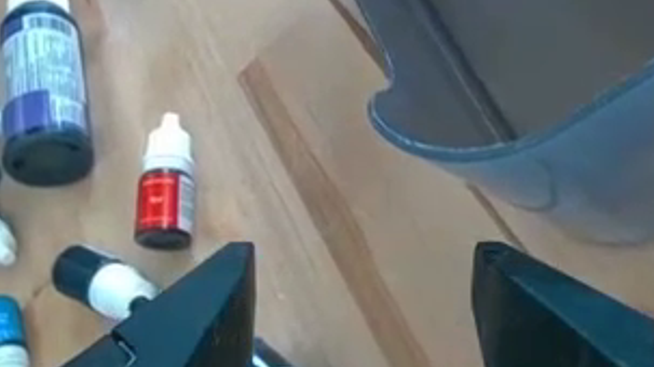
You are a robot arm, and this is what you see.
Camera-wise, the spot at pixel 532,76 or the spot at pixel 104,311, which is closer? Answer in a sentence. The spot at pixel 532,76 sits closer.
Tell me the distance from the viewpoint to the spot at pixel 614,212. [centimetres] A rough figure will do. Answer in a sentence. It's 14 cm away.
Say the depth of the spot at pixel 165,344. [centimetres] A rough figure will do. Tell me briefly. Roughly 7 cm.
How far is it from the spot at pixel 165,344 over to the spot at pixel 283,247? [centimetres] A rough figure will do. Answer in a sentence. I get 15 cm.
